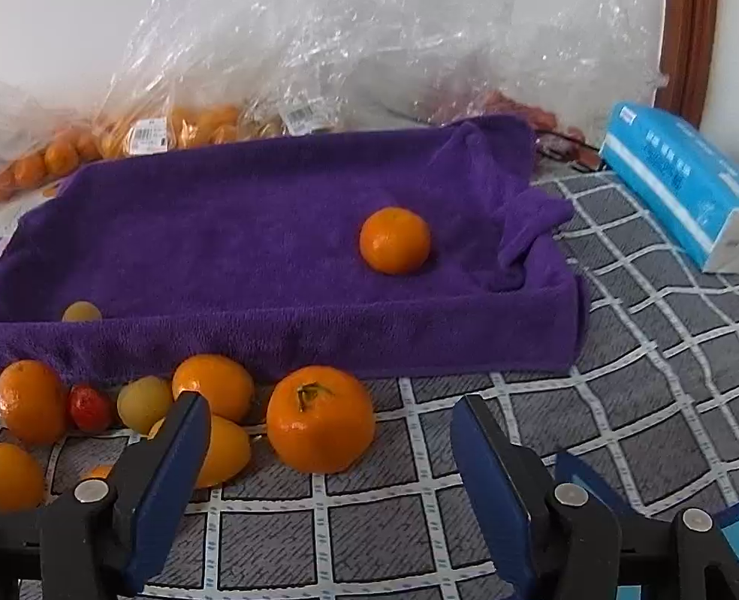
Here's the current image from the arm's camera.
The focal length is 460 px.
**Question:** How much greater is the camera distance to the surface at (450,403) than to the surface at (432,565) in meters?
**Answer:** 0.054 m

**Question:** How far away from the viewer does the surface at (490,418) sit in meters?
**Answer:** 0.101 m

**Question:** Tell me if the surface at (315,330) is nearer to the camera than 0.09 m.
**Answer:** No

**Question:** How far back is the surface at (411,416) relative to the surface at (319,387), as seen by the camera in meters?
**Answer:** 0.029 m

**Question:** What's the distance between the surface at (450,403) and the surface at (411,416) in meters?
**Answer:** 0.018 m

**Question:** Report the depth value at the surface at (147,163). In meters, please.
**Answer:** 0.333 m

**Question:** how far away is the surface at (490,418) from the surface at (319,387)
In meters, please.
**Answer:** 0.080 m

